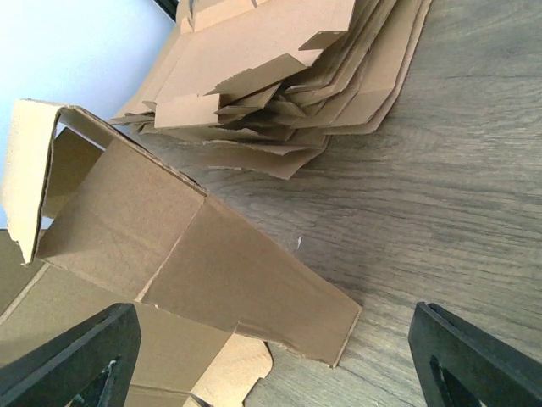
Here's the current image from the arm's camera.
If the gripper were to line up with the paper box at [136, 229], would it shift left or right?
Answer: My answer: left.
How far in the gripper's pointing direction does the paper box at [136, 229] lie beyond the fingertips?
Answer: The paper box at [136, 229] is 32 millimetres ahead.
